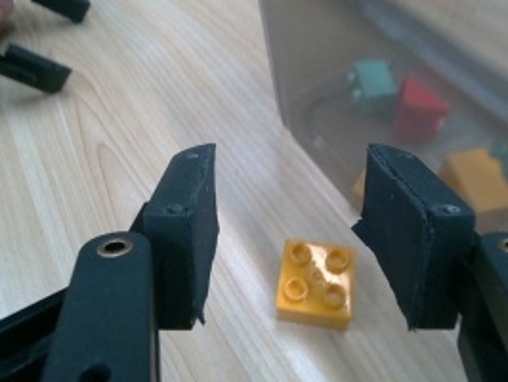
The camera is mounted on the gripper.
Is the bin at (388, 39) nearer the camera than the small orange brick at (316, 285), or is it the reverse?
(a) the bin (b) the small orange brick
Answer:
(a) the bin
How wide does the hand have to open to take the small orange brick at (316, 285)?
(a) 1.2 in (b) 0.6 in
Answer:
(a) 1.2 in
The bin at (388, 39) from the small orange brick at (316, 285), distance?
(a) 4.4 in (b) 9.6 in (c) 20.9 in (d) 45.8 in
Answer:
(a) 4.4 in
